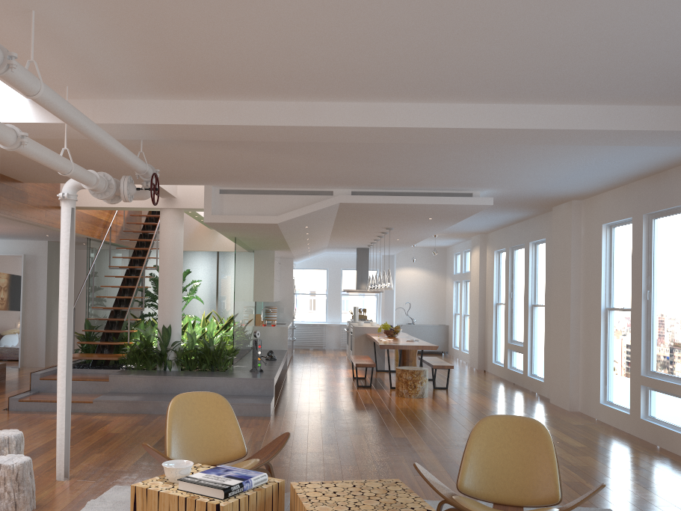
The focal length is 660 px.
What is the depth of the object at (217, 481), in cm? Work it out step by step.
Opposite edges: (177, 484), (267, 476)
Physical size ≈ 42.5 cm
Apparent size = √((267 − 177)² + (484 − 476)²) = 90 px
Depth = focal length × physical size ÷ apparent size = 660 × 42.5 ÷ 90 = 311.7 cm
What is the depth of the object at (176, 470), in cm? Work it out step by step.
Opposite edges: (162, 465), (193, 465)
Physical size ≈ 15.1 cm
Apparent size = 193 − 162 = 31 px
Depth = focal length × physical size ÷ apparent size = 660 × 15.1 ÷ 31 = 321.5 cm
